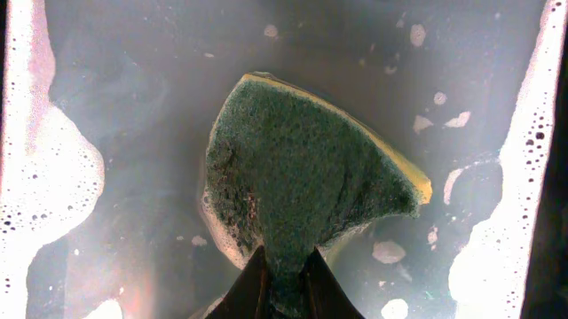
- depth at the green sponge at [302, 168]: 9.0cm.
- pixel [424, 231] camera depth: 10.6cm.
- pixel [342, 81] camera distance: 10.1cm.
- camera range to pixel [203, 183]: 10.2cm.
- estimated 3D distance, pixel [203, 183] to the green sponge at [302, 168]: 3.7cm.
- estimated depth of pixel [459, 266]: 10.7cm.
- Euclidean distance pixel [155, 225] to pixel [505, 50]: 13.7cm.
